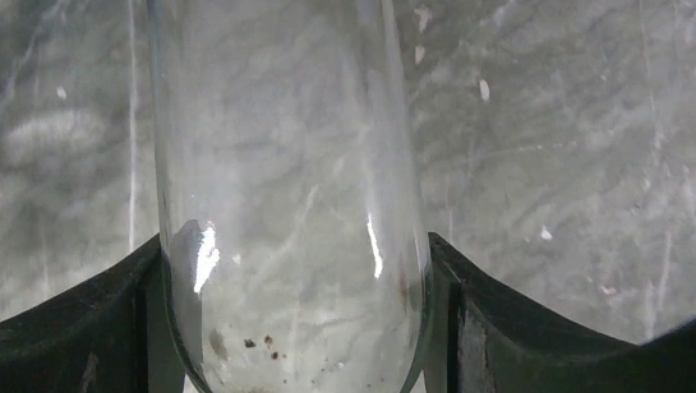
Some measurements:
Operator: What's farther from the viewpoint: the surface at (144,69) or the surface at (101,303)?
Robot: The farther one is the surface at (144,69).
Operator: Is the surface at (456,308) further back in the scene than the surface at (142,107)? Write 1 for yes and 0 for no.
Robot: 0
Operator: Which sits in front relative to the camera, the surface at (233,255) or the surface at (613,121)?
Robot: Pretty sure it's the surface at (233,255).
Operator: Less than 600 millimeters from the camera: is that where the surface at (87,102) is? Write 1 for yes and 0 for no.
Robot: 1
